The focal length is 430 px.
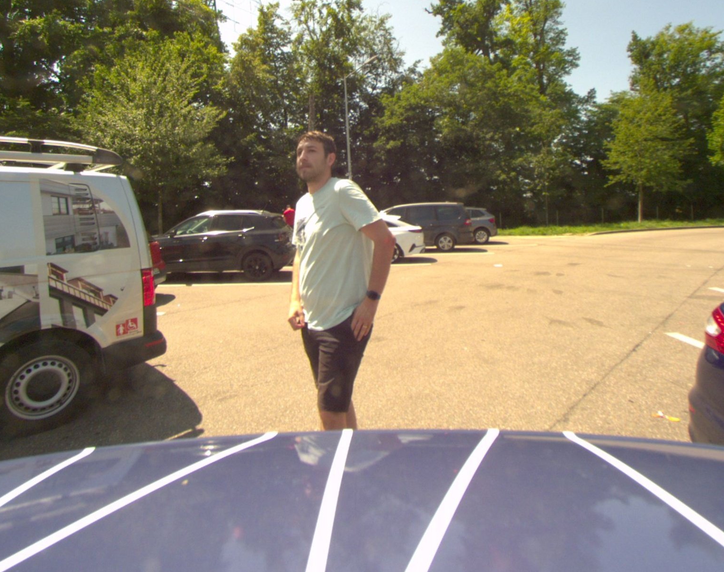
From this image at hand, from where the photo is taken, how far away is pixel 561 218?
112 feet

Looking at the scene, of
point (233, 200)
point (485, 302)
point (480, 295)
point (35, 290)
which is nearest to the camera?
point (35, 290)

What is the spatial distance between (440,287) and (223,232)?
490 cm

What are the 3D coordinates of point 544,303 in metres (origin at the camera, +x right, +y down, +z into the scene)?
(3.09, 0.24, 7.59)

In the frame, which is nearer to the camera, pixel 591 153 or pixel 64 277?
pixel 64 277

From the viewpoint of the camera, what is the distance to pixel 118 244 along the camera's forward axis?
3370mm

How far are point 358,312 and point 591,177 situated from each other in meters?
38.6

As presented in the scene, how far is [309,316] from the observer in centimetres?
207

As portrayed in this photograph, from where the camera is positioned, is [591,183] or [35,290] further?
[591,183]

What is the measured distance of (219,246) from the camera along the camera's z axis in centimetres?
939

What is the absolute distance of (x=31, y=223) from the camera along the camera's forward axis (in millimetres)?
2996

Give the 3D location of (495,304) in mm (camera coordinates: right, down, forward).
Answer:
(2226, 280, 7444)

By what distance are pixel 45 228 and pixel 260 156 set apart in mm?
20305

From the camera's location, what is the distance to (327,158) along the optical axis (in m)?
27.1

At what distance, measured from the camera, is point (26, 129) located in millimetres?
18649

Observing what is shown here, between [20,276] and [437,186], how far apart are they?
27336mm

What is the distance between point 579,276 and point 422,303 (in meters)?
4.65

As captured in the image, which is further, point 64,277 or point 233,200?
point 233,200

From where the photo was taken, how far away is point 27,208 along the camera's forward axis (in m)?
2.99

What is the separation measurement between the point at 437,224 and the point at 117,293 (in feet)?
40.3

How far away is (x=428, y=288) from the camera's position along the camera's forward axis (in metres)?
8.94

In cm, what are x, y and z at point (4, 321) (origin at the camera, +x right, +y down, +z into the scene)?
(-241, 23, 290)

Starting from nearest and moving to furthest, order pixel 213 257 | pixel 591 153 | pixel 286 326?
pixel 286 326 < pixel 213 257 < pixel 591 153
